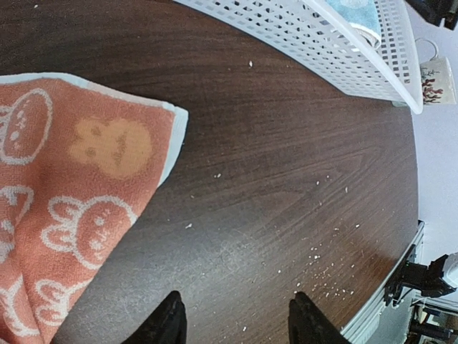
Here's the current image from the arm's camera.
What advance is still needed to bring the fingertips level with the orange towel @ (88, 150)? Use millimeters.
Close to 71 mm.

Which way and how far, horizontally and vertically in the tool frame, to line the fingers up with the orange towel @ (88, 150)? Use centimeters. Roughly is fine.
You'd move 10 cm to the left and 5 cm up.

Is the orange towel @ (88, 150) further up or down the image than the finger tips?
The orange towel @ (88, 150) is further up in the image.

